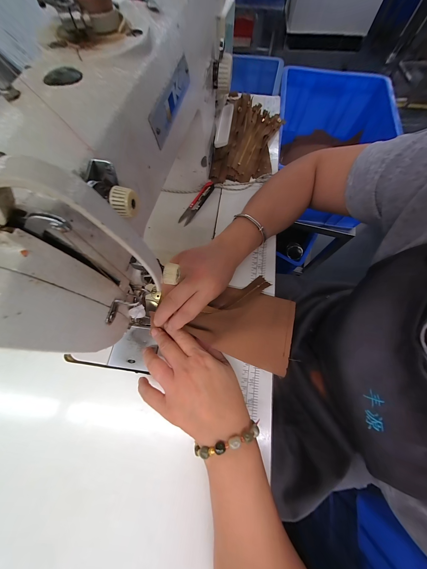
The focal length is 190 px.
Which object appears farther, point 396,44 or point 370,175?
point 396,44

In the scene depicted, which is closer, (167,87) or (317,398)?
(167,87)

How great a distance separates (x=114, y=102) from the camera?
0.114m

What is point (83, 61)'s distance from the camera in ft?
0.385

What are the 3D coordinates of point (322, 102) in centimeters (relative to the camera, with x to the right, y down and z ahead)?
(39.3, -65.8, 67.2)

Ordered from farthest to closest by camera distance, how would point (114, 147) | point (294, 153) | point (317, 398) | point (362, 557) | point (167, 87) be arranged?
point (294, 153) > point (362, 557) > point (317, 398) > point (167, 87) > point (114, 147)

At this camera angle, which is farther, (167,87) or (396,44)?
(396,44)

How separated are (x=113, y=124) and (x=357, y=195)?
29.6 centimetres

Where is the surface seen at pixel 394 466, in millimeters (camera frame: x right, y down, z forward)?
(168, 169, 173)

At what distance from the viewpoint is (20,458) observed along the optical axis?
296mm

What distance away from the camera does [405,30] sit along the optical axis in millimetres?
1464

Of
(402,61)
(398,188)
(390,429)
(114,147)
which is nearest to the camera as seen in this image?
(114,147)

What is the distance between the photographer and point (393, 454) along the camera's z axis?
0.580ft

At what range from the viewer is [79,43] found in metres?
0.125

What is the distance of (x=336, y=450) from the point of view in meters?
0.311

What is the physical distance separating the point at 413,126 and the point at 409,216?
2098 millimetres

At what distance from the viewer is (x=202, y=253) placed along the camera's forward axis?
0.816ft

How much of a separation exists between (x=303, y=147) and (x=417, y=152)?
0.661 m

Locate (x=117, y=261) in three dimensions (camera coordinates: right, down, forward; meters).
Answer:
(-0.066, -0.016, 0.128)

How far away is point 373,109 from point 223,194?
0.777 metres

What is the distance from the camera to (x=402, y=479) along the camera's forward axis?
16.6 centimetres

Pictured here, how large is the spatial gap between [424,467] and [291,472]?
0.755ft

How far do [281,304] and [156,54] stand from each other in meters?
0.295
